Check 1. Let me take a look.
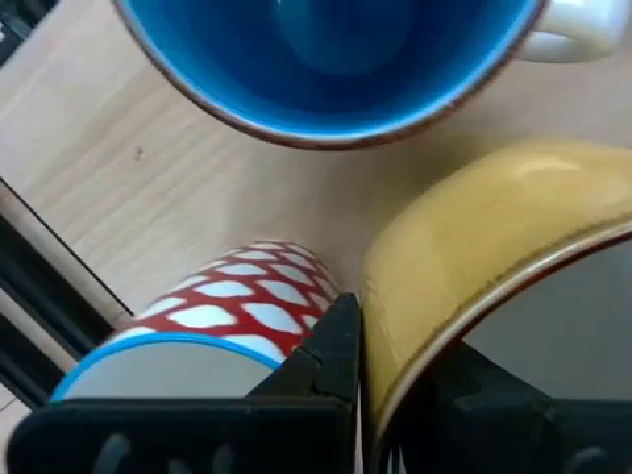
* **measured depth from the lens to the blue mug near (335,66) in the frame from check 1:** 17.5 cm.
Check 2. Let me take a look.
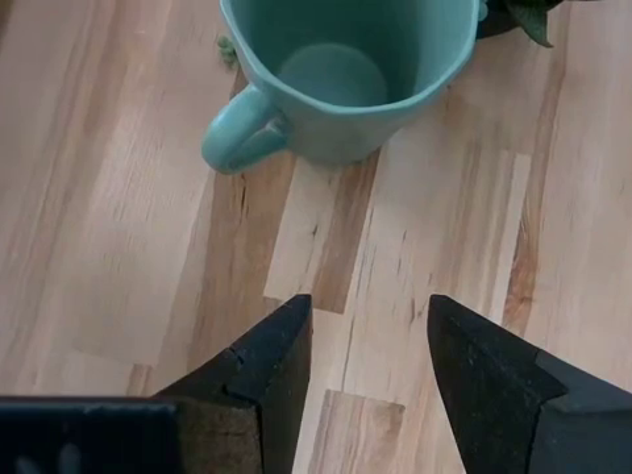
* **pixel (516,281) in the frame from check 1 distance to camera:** 5.8 cm.
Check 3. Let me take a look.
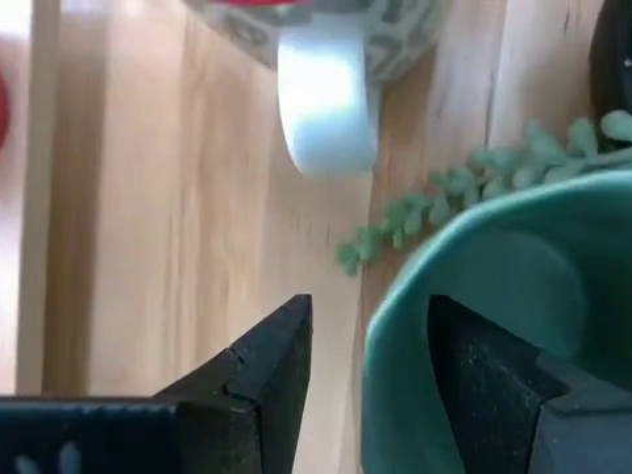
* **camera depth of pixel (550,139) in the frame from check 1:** 17.2 cm.
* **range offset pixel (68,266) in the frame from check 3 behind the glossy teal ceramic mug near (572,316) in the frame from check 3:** 5.3 cm.
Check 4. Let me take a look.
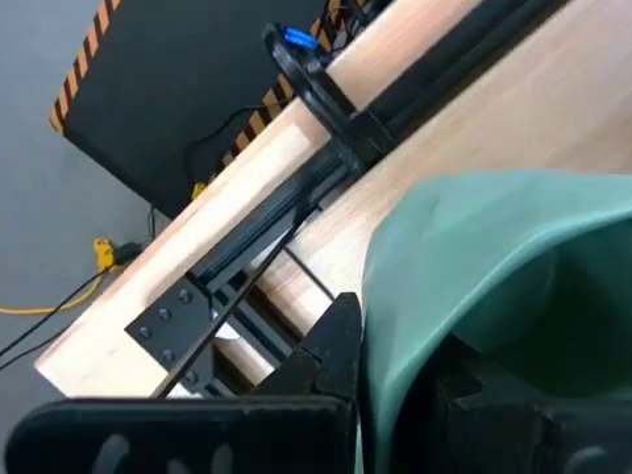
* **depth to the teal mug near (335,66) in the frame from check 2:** 23.7 cm.
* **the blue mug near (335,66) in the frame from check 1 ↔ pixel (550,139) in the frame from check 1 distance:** 9.5 cm.
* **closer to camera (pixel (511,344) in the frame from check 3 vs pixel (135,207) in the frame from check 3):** Pixel (511,344) in the frame from check 3.
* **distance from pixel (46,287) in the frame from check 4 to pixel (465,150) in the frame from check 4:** 155.0 cm.
